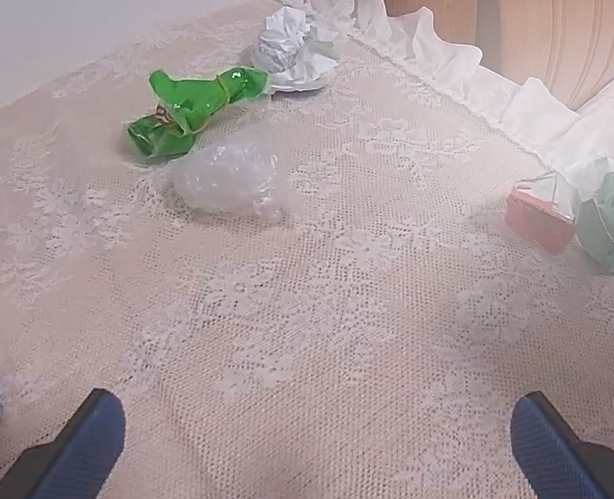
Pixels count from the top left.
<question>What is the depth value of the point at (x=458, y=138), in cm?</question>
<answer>32.9</answer>
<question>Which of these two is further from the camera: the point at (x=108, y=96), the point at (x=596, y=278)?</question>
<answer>point at (x=108, y=96)</answer>
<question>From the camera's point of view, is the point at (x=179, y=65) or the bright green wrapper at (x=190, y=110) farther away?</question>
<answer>point at (x=179, y=65)</answer>
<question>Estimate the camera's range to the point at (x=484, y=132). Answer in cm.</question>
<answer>33.3</answer>
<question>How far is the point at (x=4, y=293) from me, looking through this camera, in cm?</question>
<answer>24.1</answer>
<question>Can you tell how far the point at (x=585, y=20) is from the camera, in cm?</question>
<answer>64.1</answer>
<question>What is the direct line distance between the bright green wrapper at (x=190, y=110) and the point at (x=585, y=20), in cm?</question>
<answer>71.2</answer>
